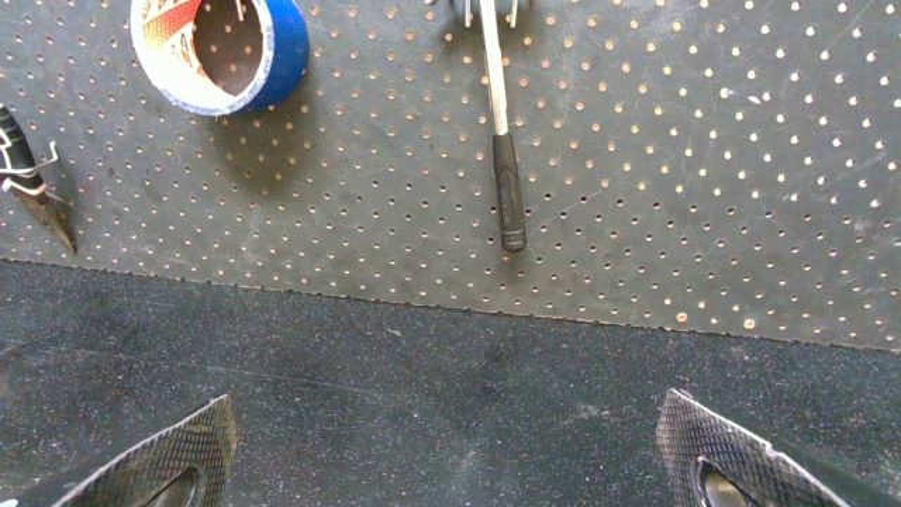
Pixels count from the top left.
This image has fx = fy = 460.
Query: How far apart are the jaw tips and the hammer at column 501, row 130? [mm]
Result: 239 millimetres.
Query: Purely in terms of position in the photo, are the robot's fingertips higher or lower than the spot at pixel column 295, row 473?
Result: Higher.
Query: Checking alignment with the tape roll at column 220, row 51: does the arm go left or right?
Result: Left.
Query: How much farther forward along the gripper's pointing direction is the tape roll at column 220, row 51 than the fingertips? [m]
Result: 0.273 metres.
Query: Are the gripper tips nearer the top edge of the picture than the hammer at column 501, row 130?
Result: No.
